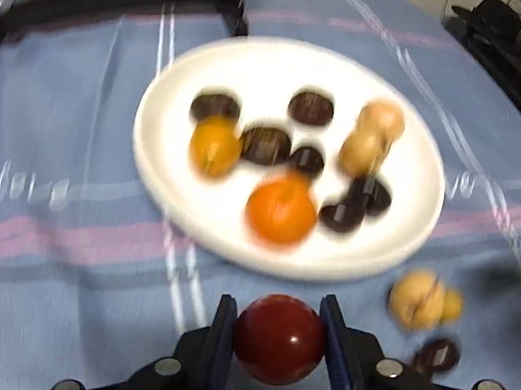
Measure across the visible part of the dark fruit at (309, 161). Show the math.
Real size ≈ 2.6 cm
Endpoints: (293, 152), (323, 169)
Size in pixels = √((323 - 293)² + (169 - 152)²) = 34 px
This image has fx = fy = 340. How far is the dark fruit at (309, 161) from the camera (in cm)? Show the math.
Distance = focal length · real size / size in pixels = 340 · 2.6 / 34 = 26.0 cm
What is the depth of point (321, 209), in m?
0.233
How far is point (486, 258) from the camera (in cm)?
26.8
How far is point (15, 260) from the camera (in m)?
0.178
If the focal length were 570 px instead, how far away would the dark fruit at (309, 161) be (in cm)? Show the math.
Distance = focal length · real size / size in pixels = 570 · 2.6 / 34 = 43.6 cm
